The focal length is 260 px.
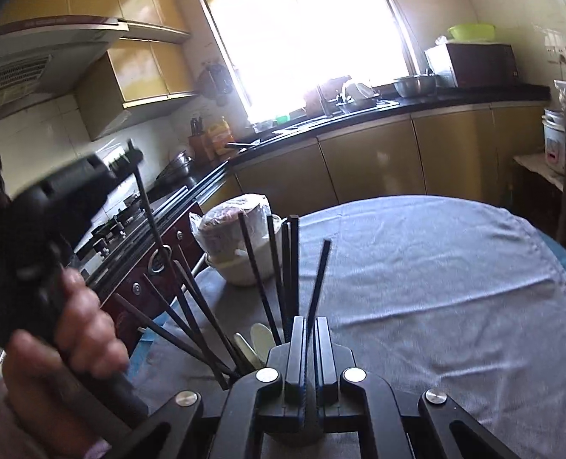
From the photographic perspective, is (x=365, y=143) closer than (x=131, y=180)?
Yes

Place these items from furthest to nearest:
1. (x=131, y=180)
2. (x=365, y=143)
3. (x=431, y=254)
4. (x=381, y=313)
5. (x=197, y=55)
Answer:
(x=197, y=55) > (x=131, y=180) > (x=365, y=143) > (x=431, y=254) > (x=381, y=313)

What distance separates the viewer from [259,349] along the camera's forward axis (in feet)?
0.788

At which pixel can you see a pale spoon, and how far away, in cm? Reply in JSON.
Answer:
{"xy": [262, 334], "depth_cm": 24.3}

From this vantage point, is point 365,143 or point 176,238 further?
point 365,143

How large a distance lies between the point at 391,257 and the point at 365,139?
768 mm

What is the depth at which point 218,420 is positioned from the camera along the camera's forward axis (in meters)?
0.060

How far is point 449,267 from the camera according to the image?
0.361 metres

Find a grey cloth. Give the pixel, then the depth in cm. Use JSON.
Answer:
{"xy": [451, 296], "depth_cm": 31.2}

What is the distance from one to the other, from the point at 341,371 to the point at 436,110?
47.03 inches

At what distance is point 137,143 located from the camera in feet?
4.480

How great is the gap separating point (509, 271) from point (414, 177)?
0.878 m

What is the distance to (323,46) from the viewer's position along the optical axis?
1.380 metres

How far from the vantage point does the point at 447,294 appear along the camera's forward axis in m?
0.318

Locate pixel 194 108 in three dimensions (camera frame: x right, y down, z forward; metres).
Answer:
(-0.628, -0.853, 1.619)

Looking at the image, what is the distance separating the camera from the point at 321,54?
55.48 inches

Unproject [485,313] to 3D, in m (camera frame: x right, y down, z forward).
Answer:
(0.270, 0.107, 0.258)

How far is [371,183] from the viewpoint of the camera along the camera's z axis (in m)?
1.133

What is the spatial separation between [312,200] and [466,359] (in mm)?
1050

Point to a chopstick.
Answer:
[318,283]
